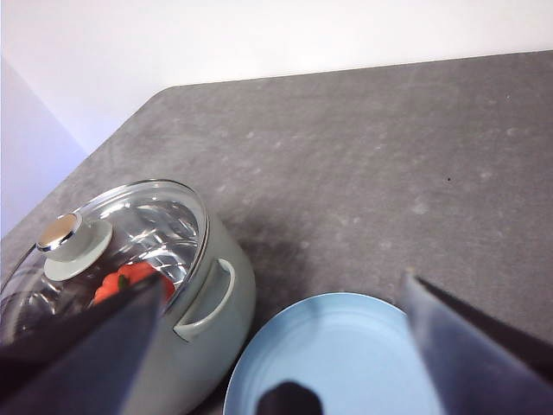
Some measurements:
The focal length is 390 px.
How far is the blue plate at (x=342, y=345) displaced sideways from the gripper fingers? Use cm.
5.8 centimeters right.

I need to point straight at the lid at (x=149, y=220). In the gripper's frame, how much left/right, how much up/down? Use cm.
16.2 centimeters left / 11.5 centimeters down.

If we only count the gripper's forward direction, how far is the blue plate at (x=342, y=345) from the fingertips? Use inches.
7.6 inches.

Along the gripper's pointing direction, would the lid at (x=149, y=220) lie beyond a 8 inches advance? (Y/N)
Y.

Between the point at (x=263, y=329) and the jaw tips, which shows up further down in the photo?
The point at (x=263, y=329).

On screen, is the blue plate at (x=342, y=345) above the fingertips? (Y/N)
N.

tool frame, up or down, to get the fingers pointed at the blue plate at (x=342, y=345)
Down.

